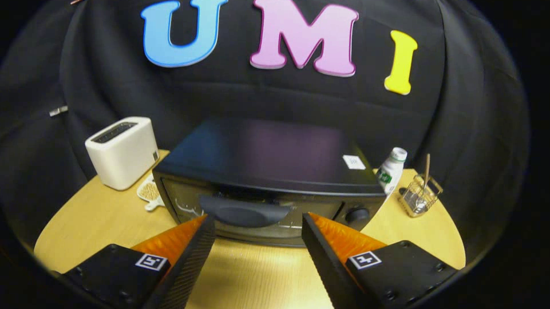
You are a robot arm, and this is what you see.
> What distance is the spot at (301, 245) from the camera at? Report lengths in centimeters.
Depth: 30.2 centimeters.
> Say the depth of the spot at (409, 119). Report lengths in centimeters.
Somewhere near 75.5 centimeters.
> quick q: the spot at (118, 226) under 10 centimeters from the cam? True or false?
False
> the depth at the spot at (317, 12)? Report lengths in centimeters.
That's 47.4 centimeters.
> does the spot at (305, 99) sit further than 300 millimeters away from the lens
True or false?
True
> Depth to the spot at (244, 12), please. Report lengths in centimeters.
45.8 centimeters.
